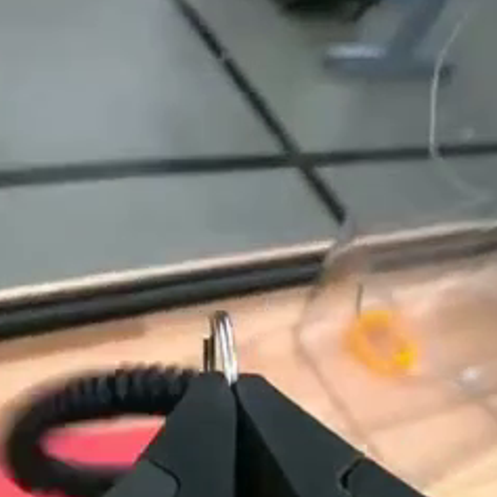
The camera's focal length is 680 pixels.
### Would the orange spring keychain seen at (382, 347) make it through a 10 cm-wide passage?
Yes

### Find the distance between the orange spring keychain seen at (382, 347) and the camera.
522 mm

